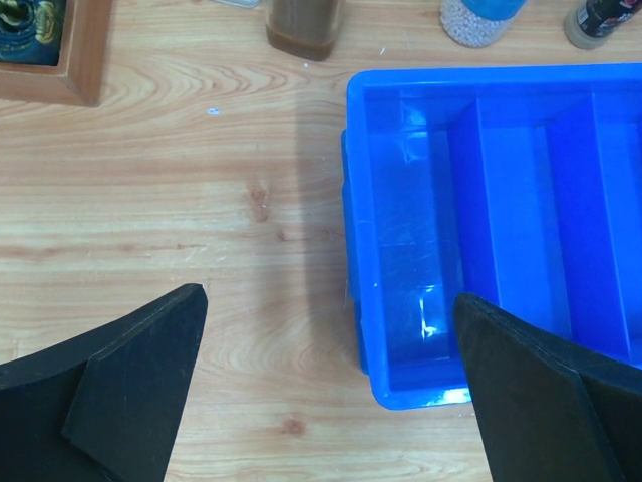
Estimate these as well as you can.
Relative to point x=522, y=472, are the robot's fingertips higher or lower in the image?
higher
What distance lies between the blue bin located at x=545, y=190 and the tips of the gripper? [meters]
0.270 metres
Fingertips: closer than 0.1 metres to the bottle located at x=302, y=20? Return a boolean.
false
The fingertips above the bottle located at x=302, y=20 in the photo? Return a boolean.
false
